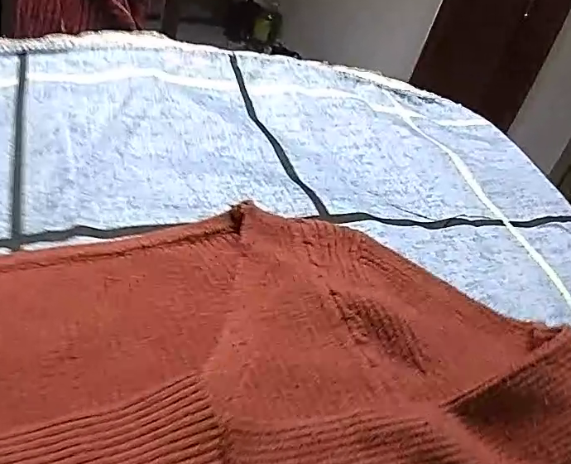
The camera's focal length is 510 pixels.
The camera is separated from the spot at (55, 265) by 8 in.
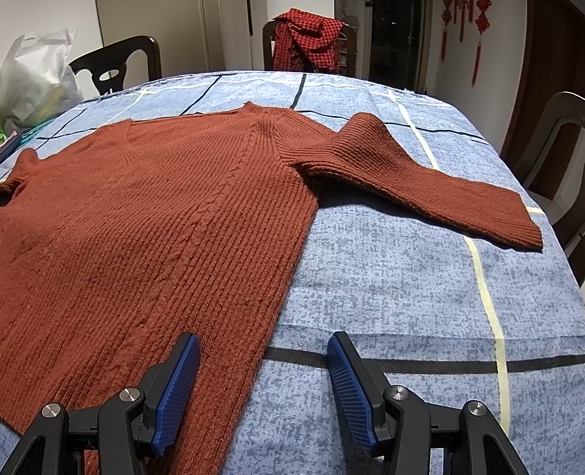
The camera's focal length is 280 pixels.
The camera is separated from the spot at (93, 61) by 25 in.
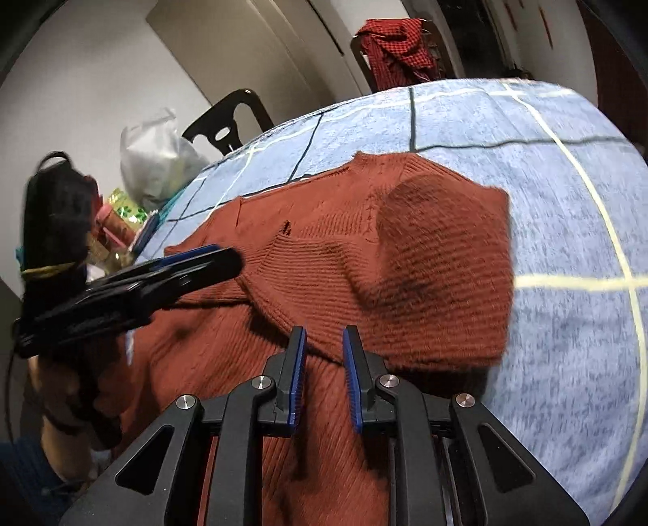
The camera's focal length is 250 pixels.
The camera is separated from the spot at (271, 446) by 4 in.
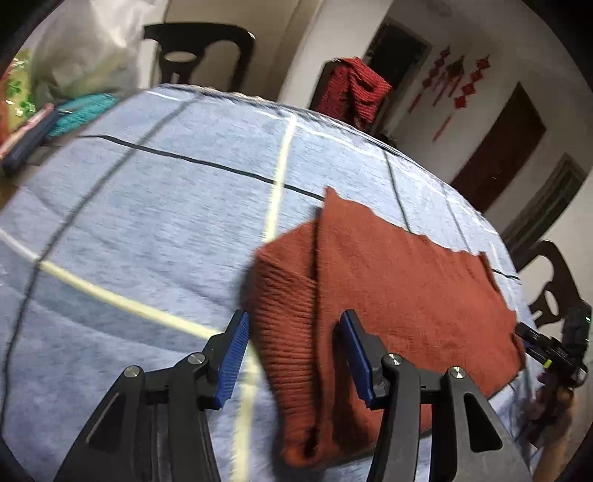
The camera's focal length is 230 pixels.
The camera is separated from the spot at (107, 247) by 4 in.
